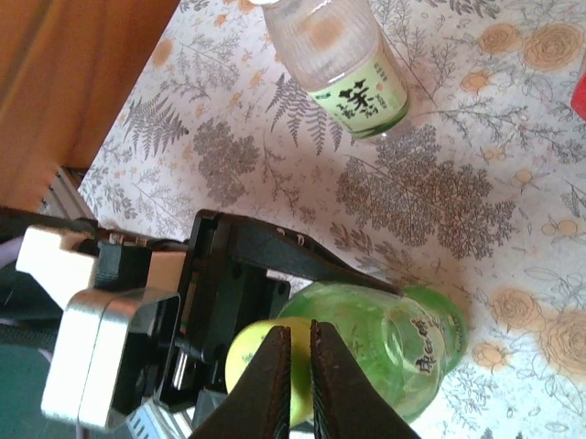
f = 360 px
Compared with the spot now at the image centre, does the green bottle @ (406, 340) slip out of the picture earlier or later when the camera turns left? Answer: Earlier
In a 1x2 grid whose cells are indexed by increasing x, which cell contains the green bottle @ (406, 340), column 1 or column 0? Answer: Column 1
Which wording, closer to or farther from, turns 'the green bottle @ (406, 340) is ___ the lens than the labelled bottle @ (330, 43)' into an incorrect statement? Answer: Farther from
